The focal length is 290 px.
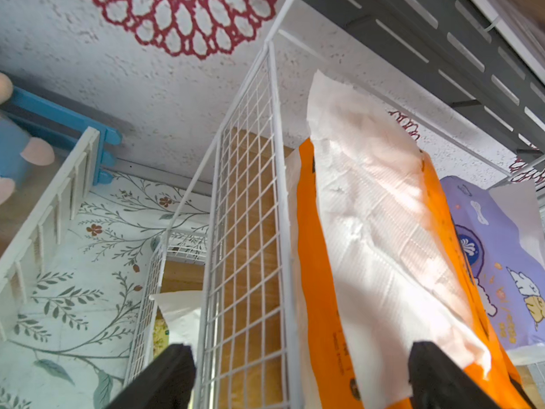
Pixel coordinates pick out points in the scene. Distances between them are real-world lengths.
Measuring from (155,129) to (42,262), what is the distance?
0.199 metres

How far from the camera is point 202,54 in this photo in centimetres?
35.1

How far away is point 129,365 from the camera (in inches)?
13.11

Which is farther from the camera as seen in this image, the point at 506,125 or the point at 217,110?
the point at 217,110

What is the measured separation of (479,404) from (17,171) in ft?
1.162

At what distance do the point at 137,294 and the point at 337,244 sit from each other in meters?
0.337

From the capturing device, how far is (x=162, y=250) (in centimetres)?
37.1

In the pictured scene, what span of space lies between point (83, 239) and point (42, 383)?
14.0cm

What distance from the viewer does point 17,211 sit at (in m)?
0.292

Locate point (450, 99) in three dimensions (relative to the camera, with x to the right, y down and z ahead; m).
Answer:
(0.181, -0.101, 0.274)

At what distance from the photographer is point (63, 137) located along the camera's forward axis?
351 mm

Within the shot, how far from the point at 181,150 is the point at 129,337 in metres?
0.246

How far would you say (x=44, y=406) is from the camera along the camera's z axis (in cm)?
29.8

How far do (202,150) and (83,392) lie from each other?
30.3 centimetres

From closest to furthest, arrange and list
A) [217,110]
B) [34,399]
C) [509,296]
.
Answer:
1. [509,296]
2. [34,399]
3. [217,110]

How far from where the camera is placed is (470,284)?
0.137 metres

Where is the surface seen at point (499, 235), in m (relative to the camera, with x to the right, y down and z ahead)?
(0.178, 0.023, 0.210)

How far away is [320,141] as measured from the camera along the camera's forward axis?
13.8cm

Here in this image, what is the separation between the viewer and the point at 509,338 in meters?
0.175

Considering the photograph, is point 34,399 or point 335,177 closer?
point 335,177

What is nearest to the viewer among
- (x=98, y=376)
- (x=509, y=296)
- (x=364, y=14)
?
(x=509, y=296)

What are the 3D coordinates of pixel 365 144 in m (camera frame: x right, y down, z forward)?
(0.051, -0.031, 0.154)

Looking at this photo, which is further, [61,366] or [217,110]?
[217,110]
